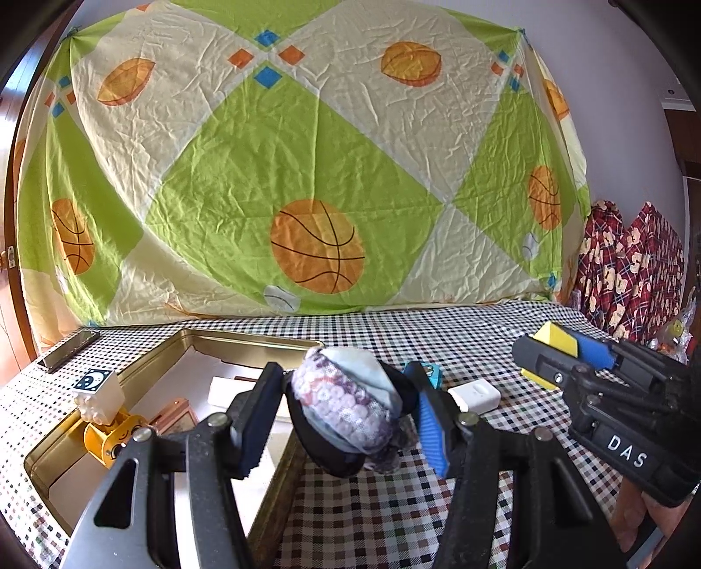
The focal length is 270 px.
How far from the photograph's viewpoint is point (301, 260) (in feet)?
1.41

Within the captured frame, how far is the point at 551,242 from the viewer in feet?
1.65

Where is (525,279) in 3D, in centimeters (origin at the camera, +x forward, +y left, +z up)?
(52.4, -43.2, 4.6)

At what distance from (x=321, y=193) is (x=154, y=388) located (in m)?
0.36

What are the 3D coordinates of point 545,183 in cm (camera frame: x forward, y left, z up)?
(46.2, -48.9, 28.0)

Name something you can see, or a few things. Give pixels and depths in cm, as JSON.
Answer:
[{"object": "wrinkled cotton-looking sheet", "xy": [307, 153], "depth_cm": 37.8}, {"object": "white box", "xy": [476, 394], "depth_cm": 23.3}, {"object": "shiny gold metal tin", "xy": [246, 344], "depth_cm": 30.3}]

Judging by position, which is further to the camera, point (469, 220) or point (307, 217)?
point (469, 220)

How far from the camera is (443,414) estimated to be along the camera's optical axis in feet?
0.26

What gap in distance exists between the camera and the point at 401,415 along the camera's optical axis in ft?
0.30

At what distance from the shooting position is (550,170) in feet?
1.49

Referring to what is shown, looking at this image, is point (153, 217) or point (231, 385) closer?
point (231, 385)

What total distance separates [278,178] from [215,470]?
0.41 meters

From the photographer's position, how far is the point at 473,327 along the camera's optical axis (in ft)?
1.41

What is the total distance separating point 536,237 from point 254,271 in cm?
61.4

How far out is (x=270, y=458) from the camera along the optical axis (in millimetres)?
163

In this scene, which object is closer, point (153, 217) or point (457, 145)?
point (153, 217)

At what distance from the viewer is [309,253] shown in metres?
0.43

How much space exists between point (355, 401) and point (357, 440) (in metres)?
0.01
